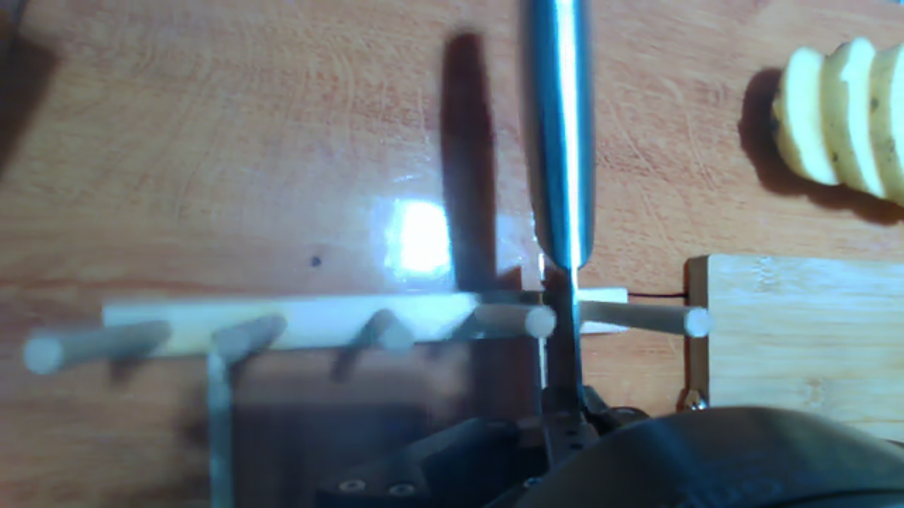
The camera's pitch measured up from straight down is 9°.
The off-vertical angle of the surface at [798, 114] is 86°.
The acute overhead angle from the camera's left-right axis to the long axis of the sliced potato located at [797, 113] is 83°.
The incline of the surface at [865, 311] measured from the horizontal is 0°.
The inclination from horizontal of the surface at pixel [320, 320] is 4°.
